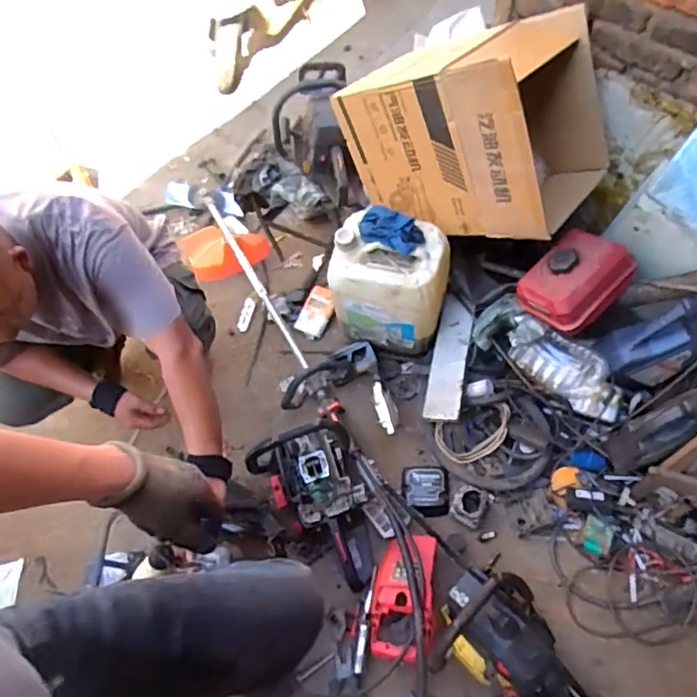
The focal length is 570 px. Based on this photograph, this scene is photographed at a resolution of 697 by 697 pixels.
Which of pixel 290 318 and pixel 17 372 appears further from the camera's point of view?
pixel 290 318

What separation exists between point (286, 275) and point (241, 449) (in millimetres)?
662

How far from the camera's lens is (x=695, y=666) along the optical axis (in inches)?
45.89

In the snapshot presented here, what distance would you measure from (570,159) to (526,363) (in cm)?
51.7

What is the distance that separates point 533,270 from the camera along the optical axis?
132.3 cm

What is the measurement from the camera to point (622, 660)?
120.4 cm

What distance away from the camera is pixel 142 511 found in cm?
58.2

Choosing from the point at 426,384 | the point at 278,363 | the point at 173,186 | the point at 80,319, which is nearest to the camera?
the point at 80,319

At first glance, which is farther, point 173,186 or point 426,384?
point 173,186

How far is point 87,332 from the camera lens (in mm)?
1393

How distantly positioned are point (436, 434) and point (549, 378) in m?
0.324

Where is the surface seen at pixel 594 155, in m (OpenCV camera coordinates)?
(0.598, -0.470, 1.296)

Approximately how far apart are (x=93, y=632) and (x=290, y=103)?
1.433 meters

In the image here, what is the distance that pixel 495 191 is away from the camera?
3.918 ft

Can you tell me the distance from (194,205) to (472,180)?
144.2 centimetres

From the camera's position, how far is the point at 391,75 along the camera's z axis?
4.258 feet

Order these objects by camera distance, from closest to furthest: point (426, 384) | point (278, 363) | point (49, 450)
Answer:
point (49, 450) → point (426, 384) → point (278, 363)

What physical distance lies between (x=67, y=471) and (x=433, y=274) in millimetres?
932

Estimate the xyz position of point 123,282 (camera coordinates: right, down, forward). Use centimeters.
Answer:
(-44.6, -13.8, 118.3)

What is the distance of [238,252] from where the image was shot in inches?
83.98

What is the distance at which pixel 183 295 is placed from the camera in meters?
1.512

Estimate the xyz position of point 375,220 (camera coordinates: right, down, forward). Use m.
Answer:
(0.071, -0.311, 1.341)

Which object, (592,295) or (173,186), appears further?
(173,186)
